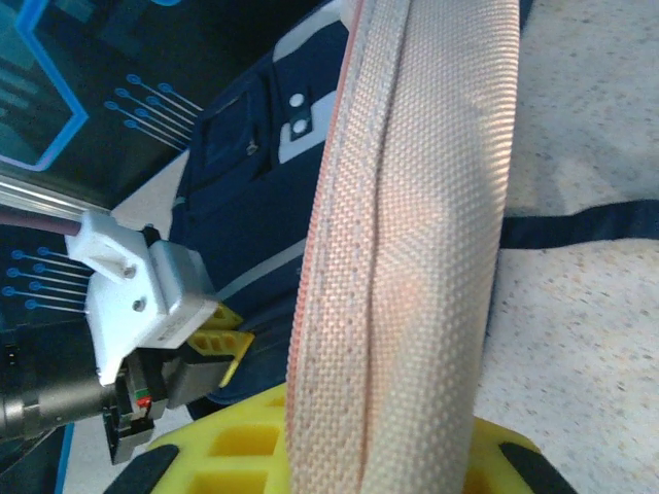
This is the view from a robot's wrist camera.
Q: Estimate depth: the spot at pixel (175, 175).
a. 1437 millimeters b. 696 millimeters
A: b. 696 millimeters
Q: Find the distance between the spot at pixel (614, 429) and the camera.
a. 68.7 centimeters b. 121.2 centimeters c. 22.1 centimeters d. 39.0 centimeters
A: c. 22.1 centimeters
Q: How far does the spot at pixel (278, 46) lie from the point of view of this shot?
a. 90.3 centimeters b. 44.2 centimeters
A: b. 44.2 centimeters
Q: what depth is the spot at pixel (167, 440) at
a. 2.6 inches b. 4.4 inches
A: a. 2.6 inches
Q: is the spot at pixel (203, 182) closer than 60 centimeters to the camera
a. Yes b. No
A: a. Yes
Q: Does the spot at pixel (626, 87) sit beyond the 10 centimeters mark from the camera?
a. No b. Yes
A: b. Yes
